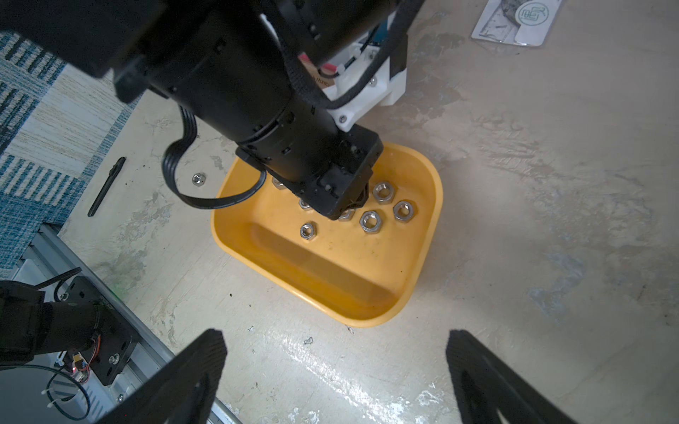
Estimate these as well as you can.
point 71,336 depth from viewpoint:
338 mm.
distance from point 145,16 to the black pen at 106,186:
589 mm.
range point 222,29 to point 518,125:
310 mm.
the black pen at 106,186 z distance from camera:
493 mm.
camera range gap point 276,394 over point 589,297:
61 mm.
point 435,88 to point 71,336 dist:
600 mm.
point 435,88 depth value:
318 mm.
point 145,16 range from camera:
75 mm.
